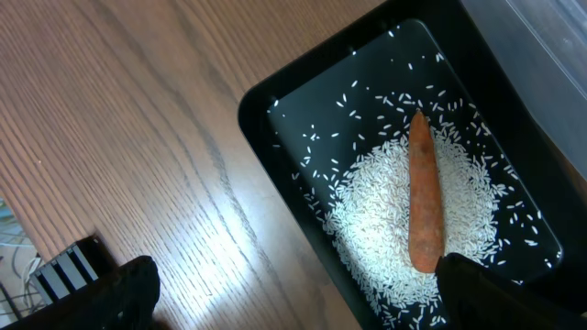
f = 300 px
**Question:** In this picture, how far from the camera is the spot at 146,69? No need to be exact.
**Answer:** Approximately 28 centimetres.

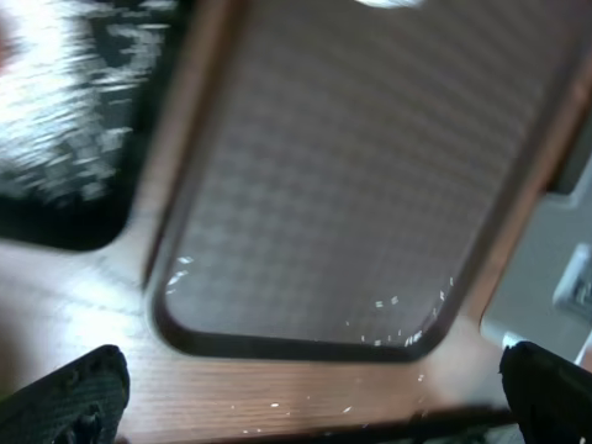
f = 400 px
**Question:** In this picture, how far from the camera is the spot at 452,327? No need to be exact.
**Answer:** Approximately 42 centimetres.

